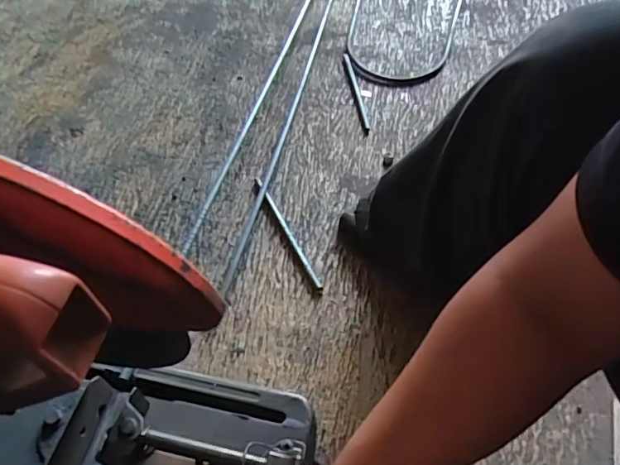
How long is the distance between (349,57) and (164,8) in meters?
0.532

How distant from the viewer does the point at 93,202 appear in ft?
0.902

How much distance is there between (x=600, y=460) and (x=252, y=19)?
110.7 cm

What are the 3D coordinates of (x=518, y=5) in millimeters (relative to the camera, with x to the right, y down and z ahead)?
(521, -569, 1226)

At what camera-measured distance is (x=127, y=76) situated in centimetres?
105.3

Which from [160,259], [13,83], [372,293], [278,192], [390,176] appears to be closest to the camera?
[160,259]

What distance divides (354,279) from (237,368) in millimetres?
227

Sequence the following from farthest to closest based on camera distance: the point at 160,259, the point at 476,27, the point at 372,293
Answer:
the point at 476,27 → the point at 372,293 → the point at 160,259

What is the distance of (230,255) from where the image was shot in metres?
0.775

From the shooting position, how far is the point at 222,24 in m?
1.175

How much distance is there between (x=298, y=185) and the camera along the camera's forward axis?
86.3 centimetres

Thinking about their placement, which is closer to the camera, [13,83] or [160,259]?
[160,259]

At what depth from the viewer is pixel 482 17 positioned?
1.183 m

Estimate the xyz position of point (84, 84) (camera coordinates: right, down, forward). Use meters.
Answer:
(-0.495, -0.325, 1.033)

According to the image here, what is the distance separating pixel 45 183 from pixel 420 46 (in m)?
1.024

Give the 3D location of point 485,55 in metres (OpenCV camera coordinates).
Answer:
(0.393, -0.399, 1.098)

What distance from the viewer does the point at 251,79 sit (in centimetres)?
103.3

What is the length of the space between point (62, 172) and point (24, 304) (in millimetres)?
811

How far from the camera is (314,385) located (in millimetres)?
652

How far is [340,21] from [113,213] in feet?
3.419

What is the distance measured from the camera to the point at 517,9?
3.985 ft

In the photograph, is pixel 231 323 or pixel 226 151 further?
pixel 226 151
